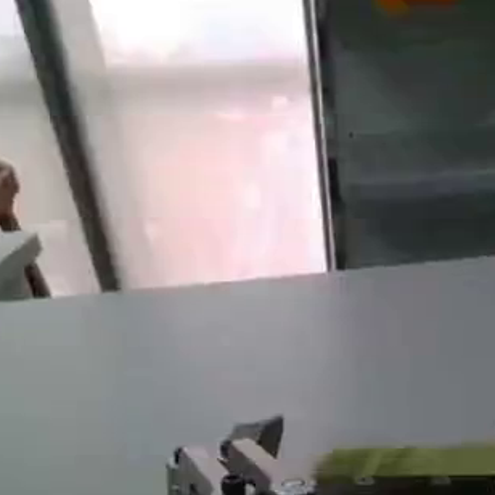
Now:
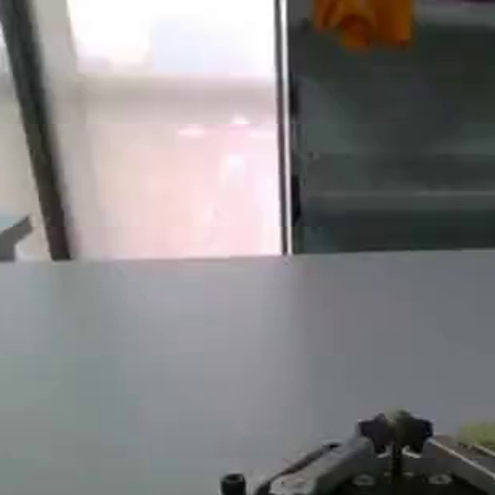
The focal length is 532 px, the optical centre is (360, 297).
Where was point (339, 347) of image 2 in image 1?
[401, 422]
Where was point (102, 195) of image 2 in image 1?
[136, 192]
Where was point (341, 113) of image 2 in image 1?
[381, 85]
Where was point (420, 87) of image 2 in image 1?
[468, 49]
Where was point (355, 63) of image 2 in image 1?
[394, 28]
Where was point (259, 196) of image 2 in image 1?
[298, 183]
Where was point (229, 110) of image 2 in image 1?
[260, 92]
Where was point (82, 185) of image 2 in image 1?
[116, 184]
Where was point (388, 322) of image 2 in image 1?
[464, 373]
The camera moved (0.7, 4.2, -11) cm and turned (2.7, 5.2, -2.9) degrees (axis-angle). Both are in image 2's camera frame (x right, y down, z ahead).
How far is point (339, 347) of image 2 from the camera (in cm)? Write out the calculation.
In image 1: (401, 422)
Lens distortion: small
Without the rotation = (401, 422) rotated by (-2.7, -5.2, 2.9) degrees = (346, 449)
Parallax in y = 449 - 347 = 102 px
Pixels from centre = 449 - 297 = 152 px
Depth = (focal length * move down - pixels from centre * move ahead) / parallax = (532 * 4.2 - 152 * (-11)) / 102 = (2234.4 - (-1672)) / 102 = 3906.4 / 102 = 38.3 cm
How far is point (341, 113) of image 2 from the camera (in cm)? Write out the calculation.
In image 1: (381, 85)
Lens distortion: small
Without the rotation = (381, 85) rotated by (-2.7, -5.2, 2.9) degrees = (343, 114)
Parallax in x = 343 - 341 = 2 px, too small to triangulate
Depth ≈ 138.4 cm
